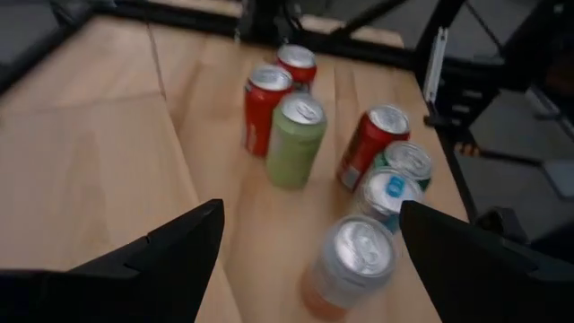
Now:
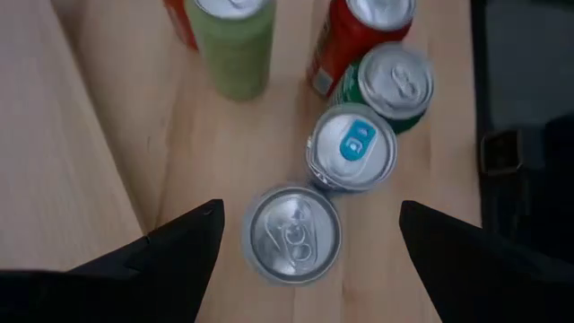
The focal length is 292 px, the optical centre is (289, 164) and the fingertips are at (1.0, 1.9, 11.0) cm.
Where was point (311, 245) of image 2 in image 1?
[377, 254]
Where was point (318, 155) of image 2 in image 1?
[373, 195]
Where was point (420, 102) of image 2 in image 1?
[427, 172]
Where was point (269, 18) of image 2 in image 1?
[322, 131]
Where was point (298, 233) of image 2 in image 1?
[367, 245]
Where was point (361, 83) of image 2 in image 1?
[389, 160]
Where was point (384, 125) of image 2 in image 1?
[409, 179]
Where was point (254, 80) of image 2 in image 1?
[304, 172]
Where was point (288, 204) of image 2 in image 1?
[355, 227]
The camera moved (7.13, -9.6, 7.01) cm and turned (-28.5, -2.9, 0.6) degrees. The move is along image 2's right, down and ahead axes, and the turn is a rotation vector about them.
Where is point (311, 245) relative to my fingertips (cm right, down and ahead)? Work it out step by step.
Same point in image 1: (377, 254)
Lens distortion: small
Corrected for the turn = (377, 254) rotated by (28.5, 2.9, -0.6) degrees = (391, 104)
Parallax in y = 104 - 245 = -141 px
Pixels from centre = 104 - 164 = -60 px
Depth = (focal length × move down - pixels from centre × move ahead) / parallax = (292 × (-9.6) - (-60) × 7.01) / (-141) = (-2803.2 - (-420.6)) / (-141) = -2382.6 / (-141) = 16.9 cm
Right of the camera = (x - centre x) × depth / focal length = (311 - 289) × 16.9 / 292 = 1.3 cm
Down from the camera = (y - centre y) × depth / focal length = (245 - 164) × 16.9 / 292 = 4.7 cm
Offset = (right, down, depth) - fingertips = (1.3, 4.7, 16.9) - (1.0, 1.9, 11.0) = (0.3, 2.8, 5.9) cm
If I closed now, would that point be between the fingertips? no
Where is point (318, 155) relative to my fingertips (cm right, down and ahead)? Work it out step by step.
Same point in image 1: (373, 195)
Lens distortion: small
Corrected for the turn = (373, 195) rotated by (28.5, 2.9, -0.6) degrees = (396, 41)
Parallax in y = 41 - 155 = -114 px
Pixels from centre = 41 - 164 = -123 px
Depth = (focal length × move down - pixels from centre × move ahead) / parallax = (292 × (-9.6) - (-123) × 7.01) / (-114) = (-2803.2 - (-862.23)) / (-114) = -1940.97 / (-114) = 17.0 cm
Right of the camera = (x - centre x) × depth / focal length = (318 - 289) × 17.0 / 292 = 1.7 cm
Down from the camera = (y - centre y) × depth / focal length = (155 - 164) × 17.0 / 292 = -0.5 cm
Offset = (right, down, depth) - fingertips = (1.7, -0.5, 17.0) - (1.0, 1.9, 11.0) = (0.7, -2.4, 6.0) cm
If I closed now, would that point be between the fingertips? no
